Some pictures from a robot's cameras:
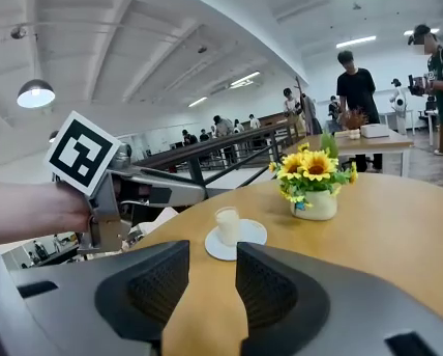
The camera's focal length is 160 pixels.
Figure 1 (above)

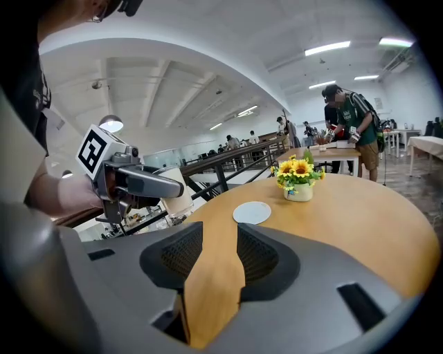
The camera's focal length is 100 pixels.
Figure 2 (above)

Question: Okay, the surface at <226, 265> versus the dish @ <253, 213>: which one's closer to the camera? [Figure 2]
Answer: The surface at <226, 265> is the nearer one.

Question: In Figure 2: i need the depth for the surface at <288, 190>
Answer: Close to 0.34m.

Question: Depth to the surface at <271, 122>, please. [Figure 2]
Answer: I'd estimate 5.11m.

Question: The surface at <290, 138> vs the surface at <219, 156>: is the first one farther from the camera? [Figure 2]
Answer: yep

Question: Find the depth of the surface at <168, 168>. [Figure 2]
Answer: Close to 0.16m.

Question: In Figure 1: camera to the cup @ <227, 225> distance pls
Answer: Depth: 0.36m.

